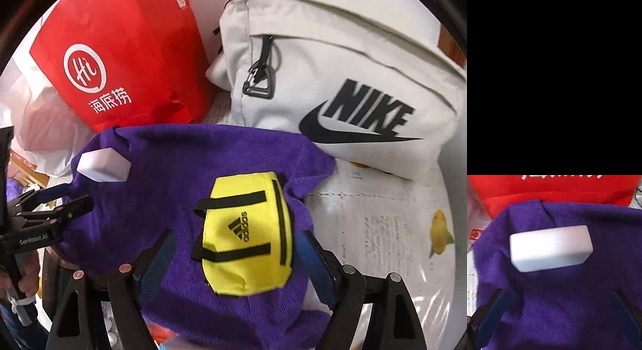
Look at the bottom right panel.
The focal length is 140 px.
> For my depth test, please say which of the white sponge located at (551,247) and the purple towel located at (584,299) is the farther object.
purple towel
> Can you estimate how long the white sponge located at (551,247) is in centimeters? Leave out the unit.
8.1
